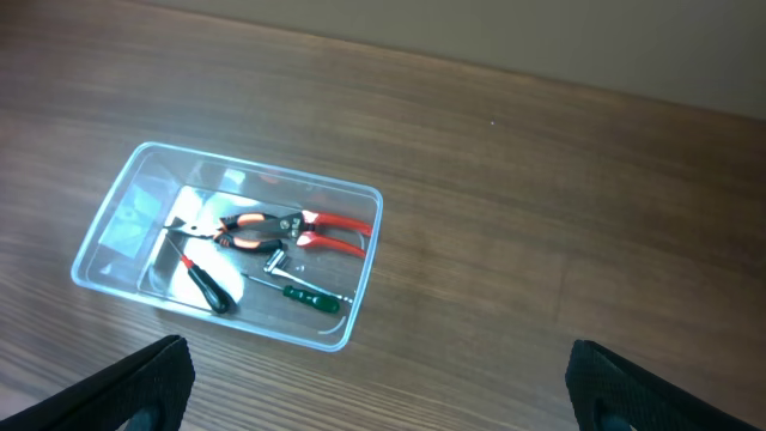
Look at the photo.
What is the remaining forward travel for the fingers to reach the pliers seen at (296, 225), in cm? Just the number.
38.6
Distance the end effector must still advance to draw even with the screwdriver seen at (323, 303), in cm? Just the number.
32.0
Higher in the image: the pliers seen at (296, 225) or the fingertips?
the pliers seen at (296, 225)
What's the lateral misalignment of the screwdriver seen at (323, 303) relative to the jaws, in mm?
71 left
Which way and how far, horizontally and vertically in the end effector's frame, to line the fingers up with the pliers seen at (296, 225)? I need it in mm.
112 left and 155 down
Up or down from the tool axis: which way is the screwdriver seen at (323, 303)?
down
